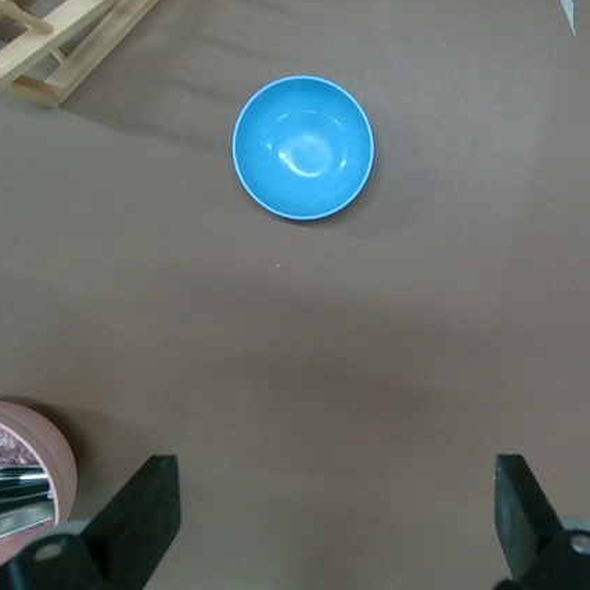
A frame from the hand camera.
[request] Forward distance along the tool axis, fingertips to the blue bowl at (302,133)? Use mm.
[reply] about 391 mm
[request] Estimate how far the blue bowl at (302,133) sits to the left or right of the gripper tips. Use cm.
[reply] 6.1 cm left
